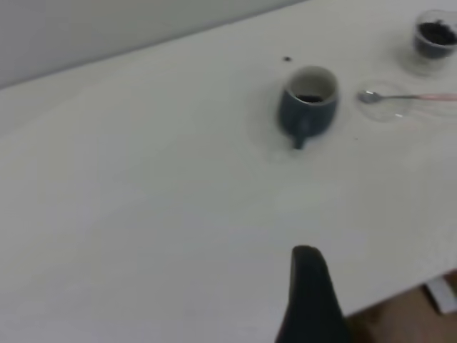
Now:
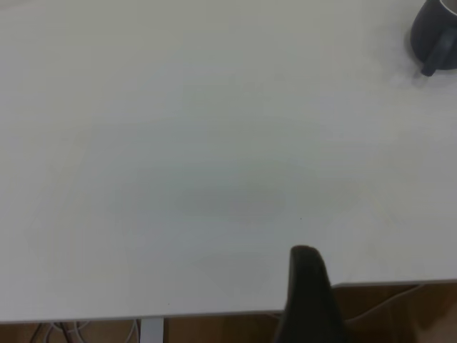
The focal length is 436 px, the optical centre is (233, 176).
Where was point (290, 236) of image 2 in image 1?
[237, 318]
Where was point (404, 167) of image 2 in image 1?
[306, 227]
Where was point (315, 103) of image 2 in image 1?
[222, 195]
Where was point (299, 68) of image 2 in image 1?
[200, 169]
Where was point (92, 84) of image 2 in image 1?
[25, 240]
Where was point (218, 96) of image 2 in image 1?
[141, 215]
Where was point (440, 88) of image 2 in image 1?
[313, 153]
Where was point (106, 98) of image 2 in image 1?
[41, 249]
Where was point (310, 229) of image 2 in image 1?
[251, 305]
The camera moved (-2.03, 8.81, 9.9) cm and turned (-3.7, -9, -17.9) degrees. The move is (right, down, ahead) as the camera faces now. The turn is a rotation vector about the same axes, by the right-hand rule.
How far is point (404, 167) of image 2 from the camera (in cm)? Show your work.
Match in image 1: (306, 227)
Lens distortion: small
With the camera's turn undone = (306, 227) rotated by (3.7, 9, 17.9) degrees = (361, 232)
Disparity in y = 232 - 167 = 65 px
Pixels from centre = 232 - 176 = 56 px
Depth = (focal length × move down - pixels from centre × move ahead) / disparity = (436 × 8.81 - 56 × 9.9) / 65 = (3841.16 - 554.4) / 65 = 3286.76 / 65 = 50.6 cm
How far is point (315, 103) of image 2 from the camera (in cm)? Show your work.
Match in image 1: (222, 195)
Lens distortion: small
With the camera's turn undone = (222, 195) rotated by (3.7, 9, 17.9) degrees = (289, 174)
Disparity in y = 174 - 103 = 71 px
Pixels from centre = 174 - 176 = -2 px
Depth = (focal length × move down - pixels from centre × move ahead) / disparity = (436 × 8.81 - (-2) × 9.9) / 71 = (3841.16 - (-19.8)) / 71 = 3860.96 / 71 = 54.4 cm
